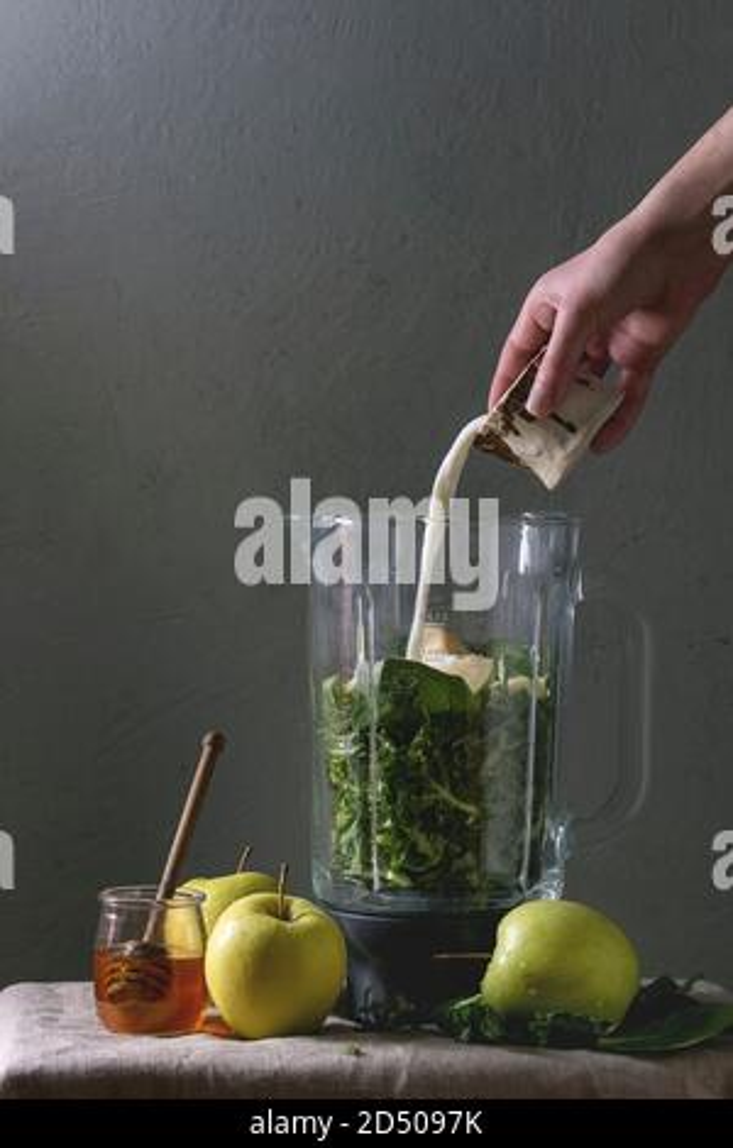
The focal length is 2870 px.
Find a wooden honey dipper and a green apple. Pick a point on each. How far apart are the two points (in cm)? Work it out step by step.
Wooden honey dipper: at (147, 951), depth ≈ 150.2 cm
Green apple: at (560, 963), depth ≈ 146.9 cm
Difference in the image plane ≈ 21.4 cm
Depth difference = 150.2 - 146.9 = 3.3 cm
Distance = √(difference in the image plane² + depth difference²) = √(21.4² + 3.3²) = 21.7 cm
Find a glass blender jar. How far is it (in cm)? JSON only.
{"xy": [438, 753], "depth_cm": 152.0}
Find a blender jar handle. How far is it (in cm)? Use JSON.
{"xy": [626, 716], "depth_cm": 163.2}
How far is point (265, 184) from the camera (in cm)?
177.8
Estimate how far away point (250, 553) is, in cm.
177.2
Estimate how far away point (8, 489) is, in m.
1.75
